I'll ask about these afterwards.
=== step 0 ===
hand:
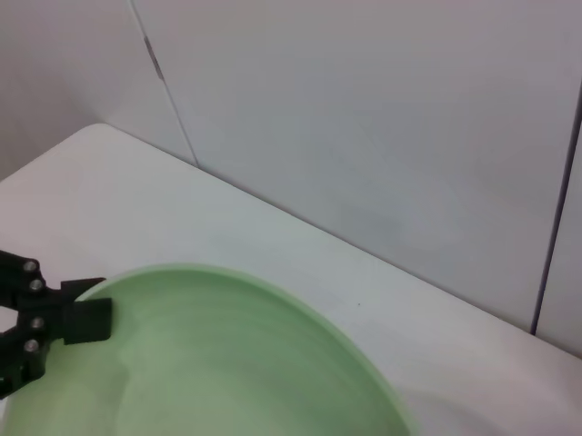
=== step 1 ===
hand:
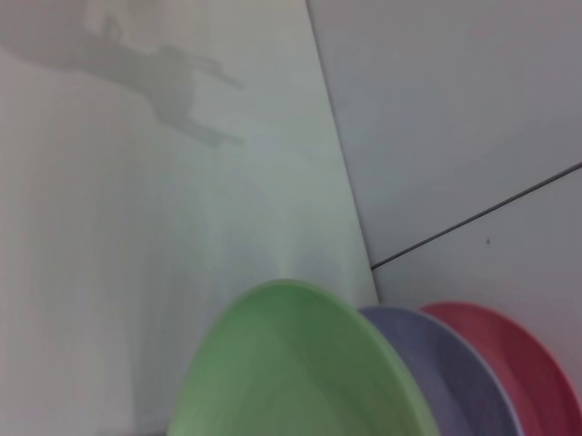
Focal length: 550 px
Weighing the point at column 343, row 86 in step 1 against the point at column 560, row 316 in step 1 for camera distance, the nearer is the point at column 560, row 316 in step 1.
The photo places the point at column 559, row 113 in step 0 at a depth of 29.8 centimeters.
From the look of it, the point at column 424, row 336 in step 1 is 38.0 centimeters from the camera.
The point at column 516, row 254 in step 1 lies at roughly 46.2 centimeters from the camera.
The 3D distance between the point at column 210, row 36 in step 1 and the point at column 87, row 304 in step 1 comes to 32.6 centimeters.
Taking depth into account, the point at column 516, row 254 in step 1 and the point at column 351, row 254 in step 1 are 17.2 centimeters apart.
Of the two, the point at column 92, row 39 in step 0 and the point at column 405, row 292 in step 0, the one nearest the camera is the point at column 405, row 292 in step 0.
